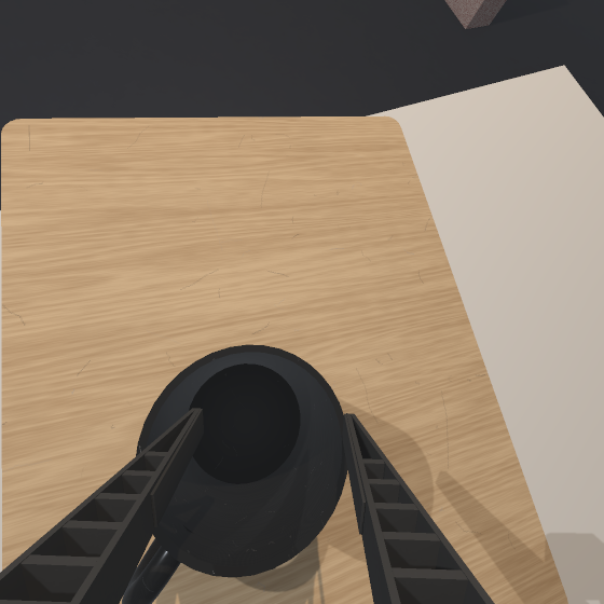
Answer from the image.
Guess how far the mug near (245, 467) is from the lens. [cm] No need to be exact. 18 cm
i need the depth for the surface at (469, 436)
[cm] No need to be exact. 22 cm
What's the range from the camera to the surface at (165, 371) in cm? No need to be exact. 19 cm
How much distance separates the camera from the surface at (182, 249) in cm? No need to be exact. 21 cm
